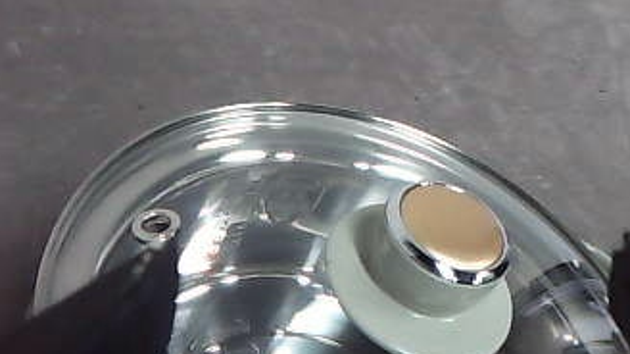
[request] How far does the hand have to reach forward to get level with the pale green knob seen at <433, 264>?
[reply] ~13.1 cm
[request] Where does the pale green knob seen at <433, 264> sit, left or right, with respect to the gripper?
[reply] right
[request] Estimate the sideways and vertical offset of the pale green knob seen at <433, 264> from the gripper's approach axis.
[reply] right 1.1 cm, down 8.1 cm
